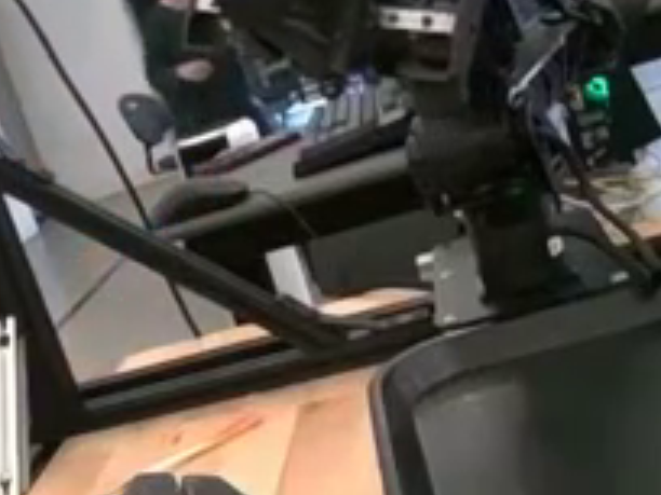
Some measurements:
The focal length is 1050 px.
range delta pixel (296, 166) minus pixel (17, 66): -4.558 m
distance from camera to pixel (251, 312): 0.767 m
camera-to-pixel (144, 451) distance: 0.737 m
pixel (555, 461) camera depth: 0.563 m
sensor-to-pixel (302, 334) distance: 0.773 m
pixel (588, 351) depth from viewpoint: 0.697 m
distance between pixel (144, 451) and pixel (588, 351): 0.300 m
